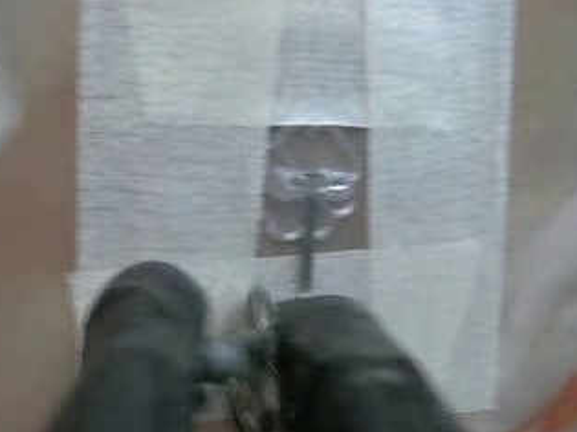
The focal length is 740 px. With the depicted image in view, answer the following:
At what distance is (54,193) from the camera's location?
0.395 feet

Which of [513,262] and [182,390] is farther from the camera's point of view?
[513,262]

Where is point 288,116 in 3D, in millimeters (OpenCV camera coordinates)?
(-1, -18, 136)

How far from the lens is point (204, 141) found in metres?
0.130

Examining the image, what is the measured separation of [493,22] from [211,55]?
2.27 inches

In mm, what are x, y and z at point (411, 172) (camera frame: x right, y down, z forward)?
(23, -8, 149)

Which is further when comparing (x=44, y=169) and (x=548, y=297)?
(x=548, y=297)

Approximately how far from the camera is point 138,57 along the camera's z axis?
0.122 meters

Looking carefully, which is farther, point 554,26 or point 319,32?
point 554,26

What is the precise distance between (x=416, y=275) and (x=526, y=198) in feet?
0.098

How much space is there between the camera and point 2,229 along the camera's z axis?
11.8cm

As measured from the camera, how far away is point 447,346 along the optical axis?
164 millimetres

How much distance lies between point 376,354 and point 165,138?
0.208ft

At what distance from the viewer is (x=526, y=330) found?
0.174m

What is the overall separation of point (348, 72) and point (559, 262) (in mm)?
70

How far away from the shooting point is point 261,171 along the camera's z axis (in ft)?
0.444

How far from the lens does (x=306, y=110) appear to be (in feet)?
0.450

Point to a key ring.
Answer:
(250, 374)
